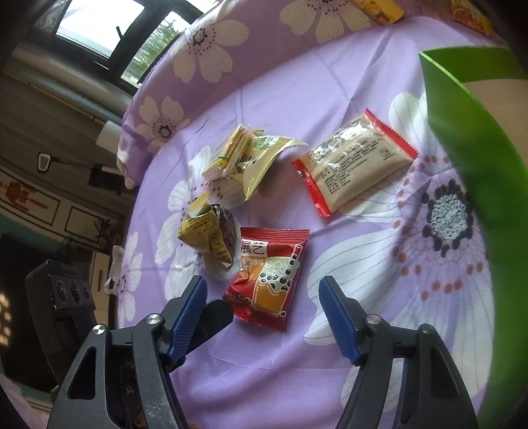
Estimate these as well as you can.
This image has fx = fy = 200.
If this shot were displayed mirrored, like a selfie preview, is the red-edged beige packet located at (365, 151) on the left or right of the small red packet located at (259, 294)?
Left

Suppose the camera faces due south. Is the small red packet located at (259, 294) on the east or west side of the red-edged beige packet located at (365, 151)?
East

